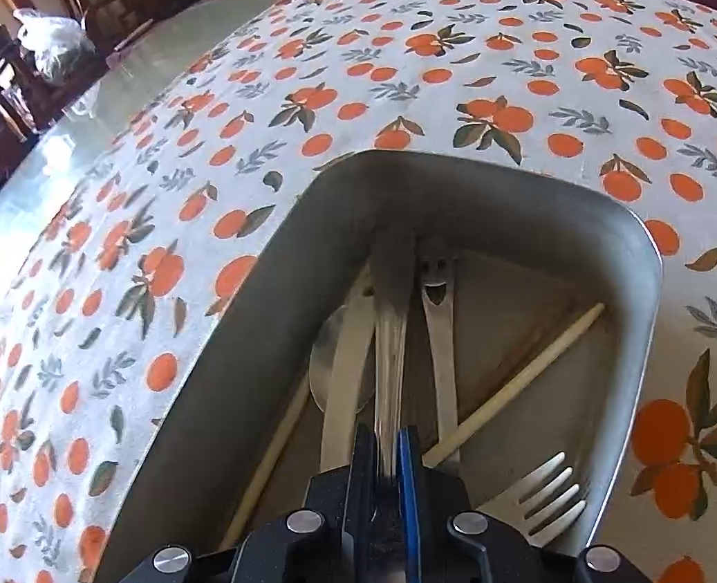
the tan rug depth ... tan rug not found
range to the spot at (382, 75) ... 290 mm
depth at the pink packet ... not in frame
closer to viewer the shiny steel fork vs the spot at (151, 39) ... the shiny steel fork
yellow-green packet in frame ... no
